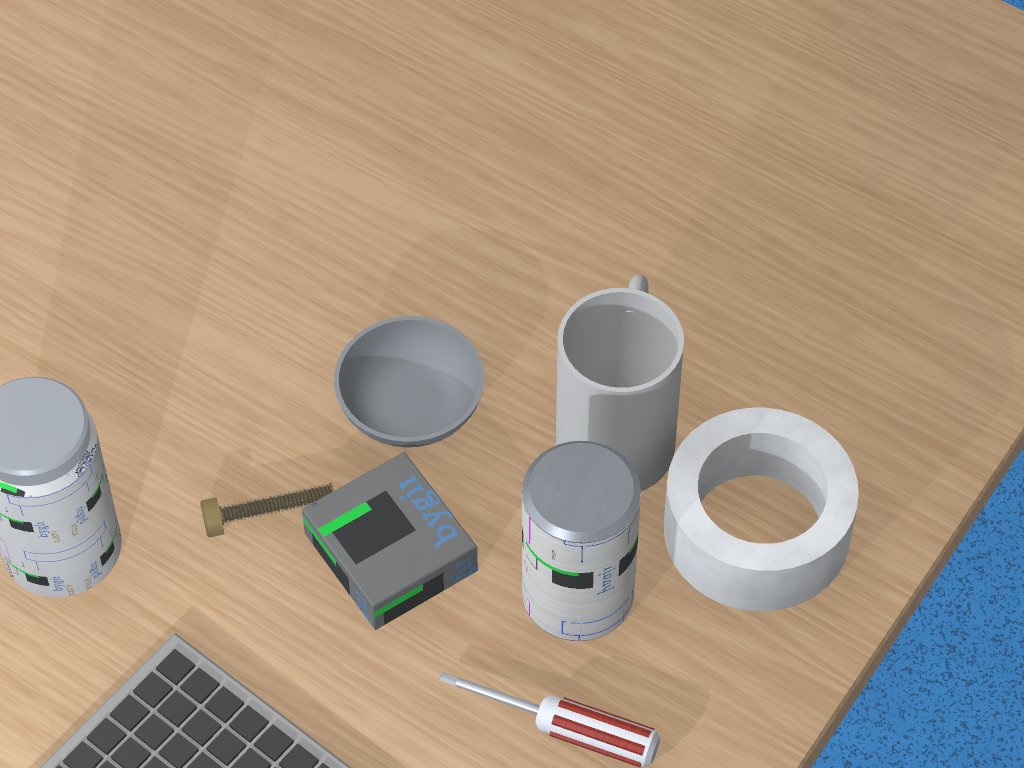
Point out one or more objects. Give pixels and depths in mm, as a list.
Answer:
- screwdriver (580, 724): 1588 mm
- mug (621, 357): 1696 mm

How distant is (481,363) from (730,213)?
0.698 feet

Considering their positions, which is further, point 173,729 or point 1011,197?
point 1011,197

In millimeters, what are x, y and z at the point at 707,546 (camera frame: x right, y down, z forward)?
(113, 94, 1621)

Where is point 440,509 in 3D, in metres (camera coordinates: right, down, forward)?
(-0.042, 0.074, 1.657)

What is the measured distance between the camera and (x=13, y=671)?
1.63 meters

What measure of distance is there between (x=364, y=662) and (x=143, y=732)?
0.14m

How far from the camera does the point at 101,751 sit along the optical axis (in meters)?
1.59

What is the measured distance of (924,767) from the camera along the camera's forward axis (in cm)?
254.1

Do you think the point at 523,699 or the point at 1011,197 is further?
the point at 1011,197

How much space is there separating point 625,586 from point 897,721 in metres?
1.02

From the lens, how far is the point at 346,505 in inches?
65.30

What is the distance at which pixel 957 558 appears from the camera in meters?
2.66

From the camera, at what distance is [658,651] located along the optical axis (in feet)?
5.37

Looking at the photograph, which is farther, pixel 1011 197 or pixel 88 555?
pixel 1011 197

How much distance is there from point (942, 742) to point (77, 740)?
116.1cm

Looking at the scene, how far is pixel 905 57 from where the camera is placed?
6.185 feet

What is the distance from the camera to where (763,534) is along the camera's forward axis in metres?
1.68
